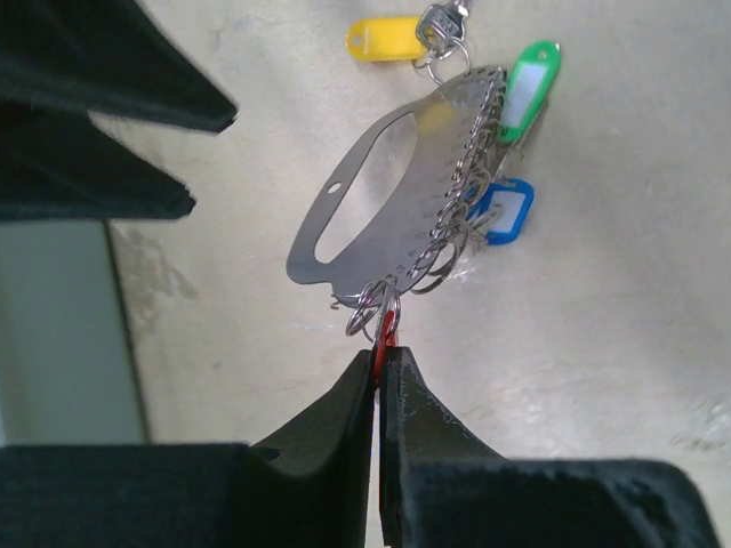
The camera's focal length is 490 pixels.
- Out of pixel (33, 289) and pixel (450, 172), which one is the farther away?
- Pixel (33, 289)
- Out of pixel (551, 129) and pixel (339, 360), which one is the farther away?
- Pixel (339, 360)
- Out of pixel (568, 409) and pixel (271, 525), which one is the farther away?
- Pixel (568, 409)
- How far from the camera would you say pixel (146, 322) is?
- ~41.6 centimetres
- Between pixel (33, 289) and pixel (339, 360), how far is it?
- ~22.8 centimetres
